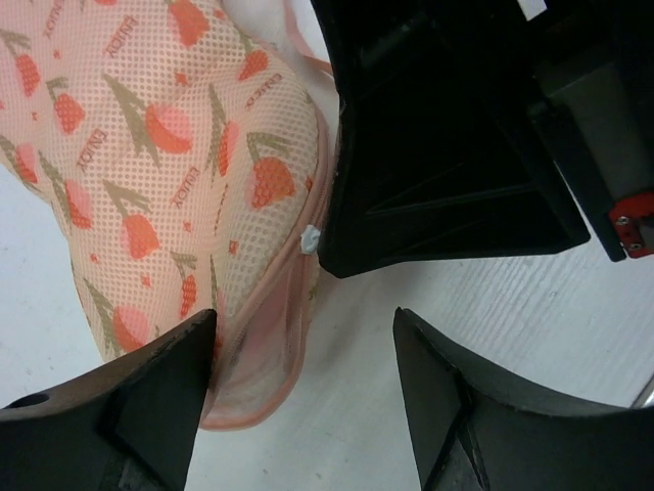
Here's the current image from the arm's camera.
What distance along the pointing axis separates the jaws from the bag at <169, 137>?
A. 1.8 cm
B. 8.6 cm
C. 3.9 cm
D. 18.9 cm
B
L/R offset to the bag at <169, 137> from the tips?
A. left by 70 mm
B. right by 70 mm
A
